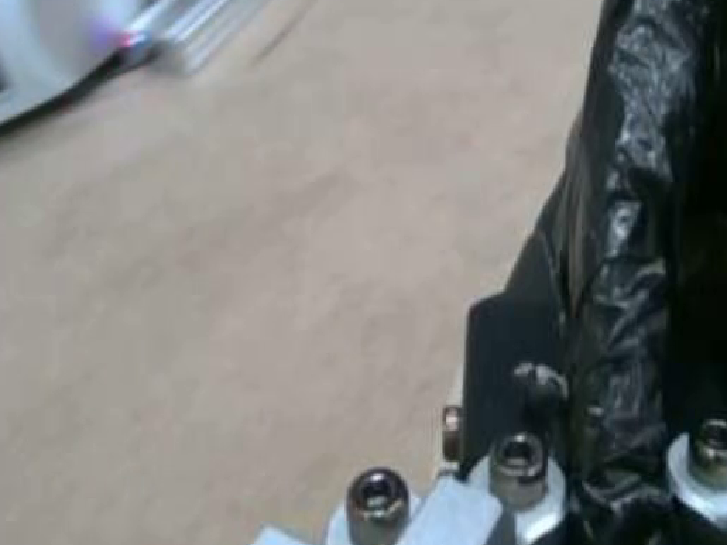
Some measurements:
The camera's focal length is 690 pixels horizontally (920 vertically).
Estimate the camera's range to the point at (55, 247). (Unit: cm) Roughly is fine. 86 cm.
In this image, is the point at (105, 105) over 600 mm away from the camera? Yes.
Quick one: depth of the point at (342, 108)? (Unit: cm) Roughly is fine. 91 cm.
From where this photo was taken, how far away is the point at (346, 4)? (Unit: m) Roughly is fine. 1.08 m.
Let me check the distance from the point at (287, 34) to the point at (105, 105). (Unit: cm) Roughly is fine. 26 cm.
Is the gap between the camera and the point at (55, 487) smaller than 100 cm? Yes.
